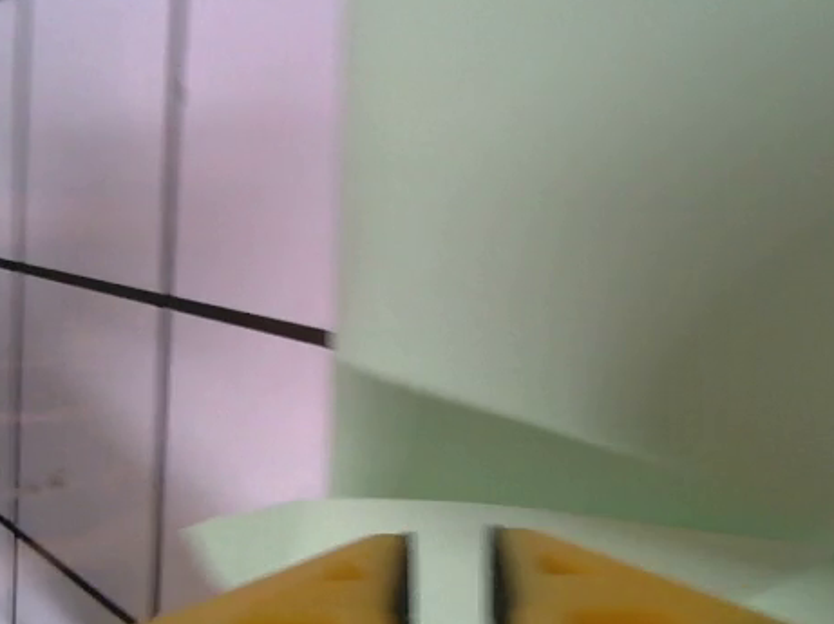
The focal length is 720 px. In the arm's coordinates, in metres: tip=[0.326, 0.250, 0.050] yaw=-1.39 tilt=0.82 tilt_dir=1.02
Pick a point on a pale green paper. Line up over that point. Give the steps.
Pale green paper: pixel (637, 76)
Spot straight below the gripper: (582, 516)
Error right in the picture ≈ 0.014 m
Error up in the picture ≈ 0.071 m
Picture right, in the arm's axes = (cos(yaw), sin(yaw)) = (cos(-1.39), sin(-1.39)) = (0.180, -0.984)
Picture up, in the arm's axes = (-sin(yaw), cos(yaw)) = (0.984, 0.180)
Move = error right × picture right + error up × picture up = 0.014 × (0.180, -0.984) + 0.071 × (0.984, 0.180) = (0.072, -0.001) m
Target = tip + move = (0.326, 0.250) + (0.072, -0.001) = (0.398, 0.249) m
Distance to move = √(0.072² + (-0.001)²) = 0.072 m
Lined up to begin with (within 0.02 m)? 0.072 ≥ 0.02, so no
